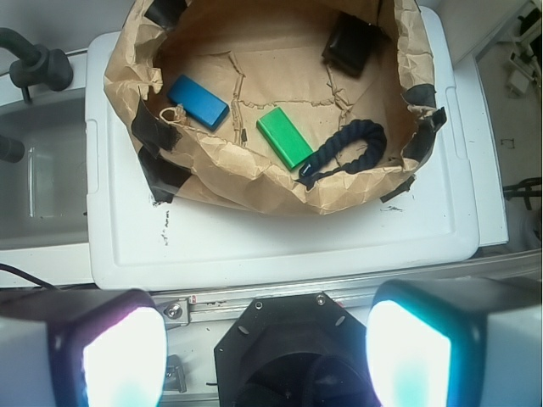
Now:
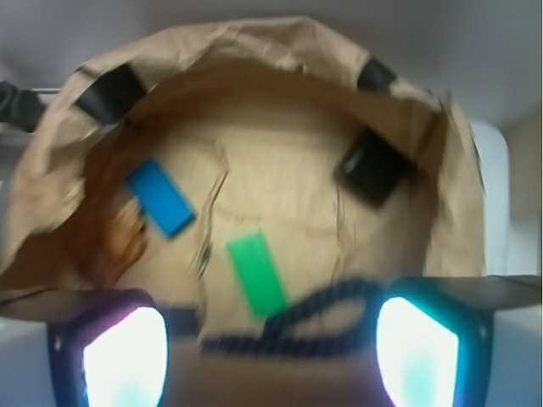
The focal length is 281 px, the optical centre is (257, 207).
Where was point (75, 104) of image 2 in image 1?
[145, 15]
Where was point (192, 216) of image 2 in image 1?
[227, 107]
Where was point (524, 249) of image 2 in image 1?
[469, 84]
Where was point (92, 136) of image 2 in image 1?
[160, 36]
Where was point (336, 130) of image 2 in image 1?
[316, 27]
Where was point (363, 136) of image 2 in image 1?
[337, 23]
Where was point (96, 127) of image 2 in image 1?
[161, 30]
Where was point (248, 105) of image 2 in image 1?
[248, 21]
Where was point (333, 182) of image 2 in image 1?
[323, 66]
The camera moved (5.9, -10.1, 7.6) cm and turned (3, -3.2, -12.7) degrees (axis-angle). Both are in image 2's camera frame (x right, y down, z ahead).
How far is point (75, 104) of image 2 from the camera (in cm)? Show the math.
In image 1: (145, 15)
Lens distortion: too large to triangulate
Depth ≈ 14.9 cm
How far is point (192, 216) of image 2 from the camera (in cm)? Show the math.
In image 1: (227, 107)
Lens distortion: small
With the camera's turn undone = (227, 107) rotated by (-3, 3.2, 12.7) degrees = (264, 121)
Shift in y = 121 - 216 = -95 px
Pixels from centre = 121 - 207 = -86 px
Depth = (focal length × move down - pixels from centre × move ahead) / shift = (281 × (-10.1) - (-86) × 7.6) / (-95) = (-2838.1 - (-653.6)) / (-95) = -2184.5 / (-95) = 23.0 cm
